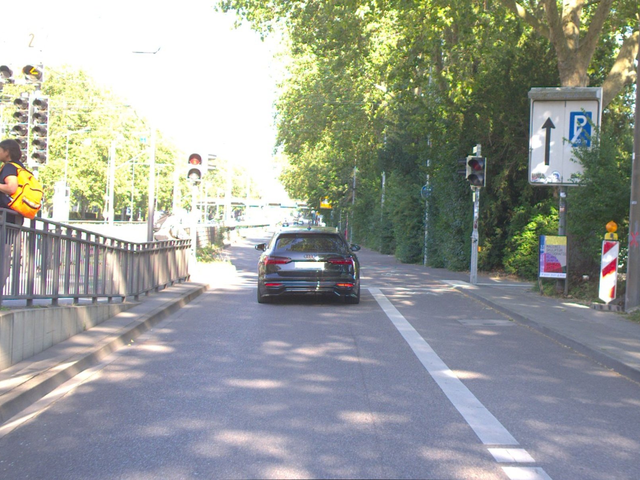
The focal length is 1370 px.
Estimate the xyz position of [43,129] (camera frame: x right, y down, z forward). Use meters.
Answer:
(-5.63, -2.25, 27.98)

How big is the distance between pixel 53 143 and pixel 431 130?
26089 millimetres

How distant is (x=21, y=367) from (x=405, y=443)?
181 inches

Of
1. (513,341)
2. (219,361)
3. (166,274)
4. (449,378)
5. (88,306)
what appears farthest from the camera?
(166,274)

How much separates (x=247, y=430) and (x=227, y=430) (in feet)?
0.51

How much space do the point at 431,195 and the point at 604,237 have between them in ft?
87.8

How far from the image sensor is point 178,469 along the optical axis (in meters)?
8.79

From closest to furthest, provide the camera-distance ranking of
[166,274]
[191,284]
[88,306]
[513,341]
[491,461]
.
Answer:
[491,461], [88,306], [513,341], [166,274], [191,284]

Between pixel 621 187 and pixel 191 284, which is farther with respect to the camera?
pixel 191 284

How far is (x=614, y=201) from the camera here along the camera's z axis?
26.3m

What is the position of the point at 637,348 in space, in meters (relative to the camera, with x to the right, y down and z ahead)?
(4.03, 1.36, 17.39)

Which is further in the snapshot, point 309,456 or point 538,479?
point 309,456

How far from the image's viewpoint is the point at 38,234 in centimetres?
1408

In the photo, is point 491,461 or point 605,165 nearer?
point 491,461

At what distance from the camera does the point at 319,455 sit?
370 inches

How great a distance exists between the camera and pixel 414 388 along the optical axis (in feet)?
43.8

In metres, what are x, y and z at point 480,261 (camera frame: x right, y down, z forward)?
(4.85, 0.66, 41.40)

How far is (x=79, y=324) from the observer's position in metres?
15.8

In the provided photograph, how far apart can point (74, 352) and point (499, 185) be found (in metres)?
25.7

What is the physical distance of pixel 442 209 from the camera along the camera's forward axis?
171 ft

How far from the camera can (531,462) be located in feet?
29.9

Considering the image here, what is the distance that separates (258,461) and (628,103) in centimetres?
2612

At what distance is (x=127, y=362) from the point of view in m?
15.7
